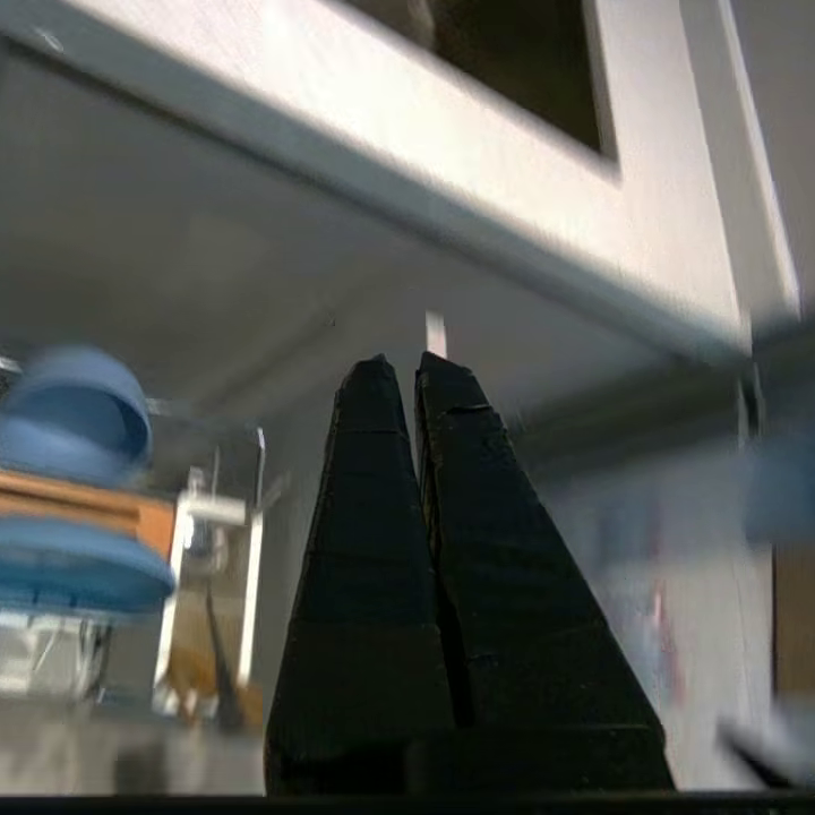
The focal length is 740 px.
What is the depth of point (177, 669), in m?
0.518
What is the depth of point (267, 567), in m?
0.587
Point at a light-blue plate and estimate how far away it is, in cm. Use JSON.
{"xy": [31, 562], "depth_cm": 44.1}
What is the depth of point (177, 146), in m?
0.436
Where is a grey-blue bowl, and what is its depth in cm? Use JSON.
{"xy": [70, 431], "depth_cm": 54.7}
